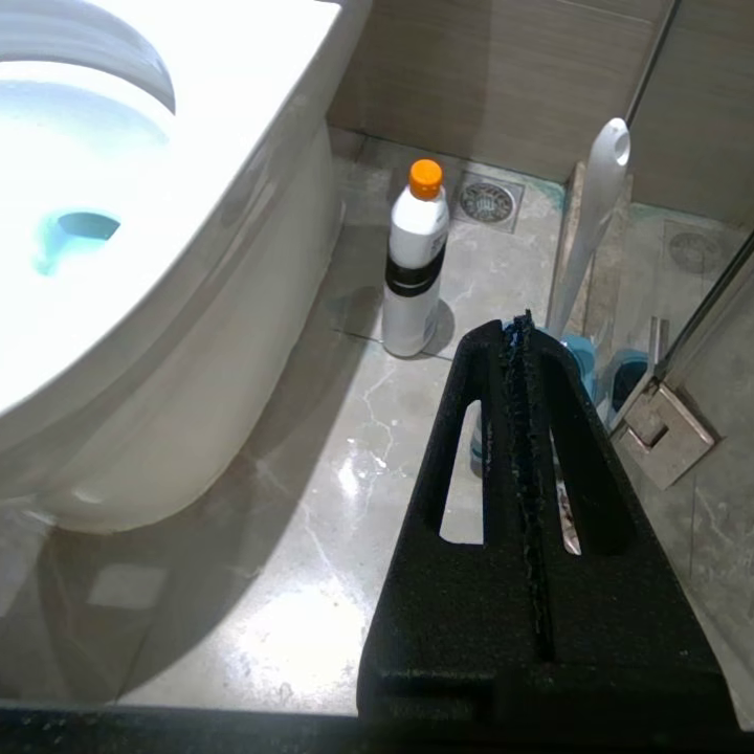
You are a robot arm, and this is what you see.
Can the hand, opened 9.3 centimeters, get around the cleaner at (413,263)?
yes
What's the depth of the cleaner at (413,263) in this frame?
70.2 centimeters
